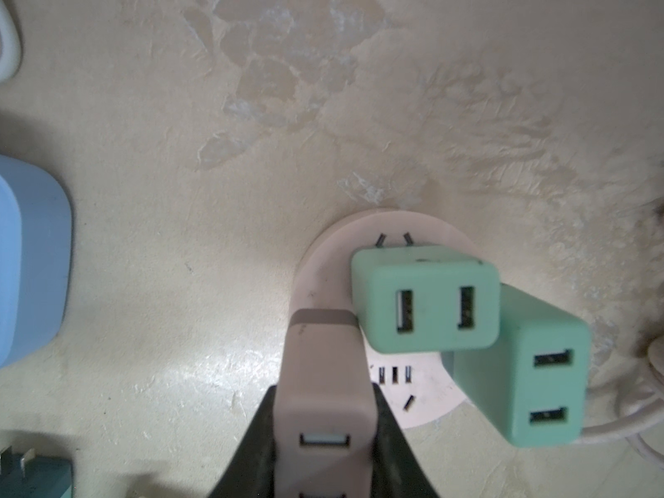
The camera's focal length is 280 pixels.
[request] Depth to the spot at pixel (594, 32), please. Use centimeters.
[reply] Somewhere near 14.7 centimeters.
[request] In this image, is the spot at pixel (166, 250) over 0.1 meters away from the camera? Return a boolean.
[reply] True
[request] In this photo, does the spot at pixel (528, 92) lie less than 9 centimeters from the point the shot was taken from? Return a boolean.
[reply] False
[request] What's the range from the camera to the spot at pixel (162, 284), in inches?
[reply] It's about 6.0 inches away.
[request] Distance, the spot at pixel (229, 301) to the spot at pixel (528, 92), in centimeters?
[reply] Looks like 19.0 centimeters.
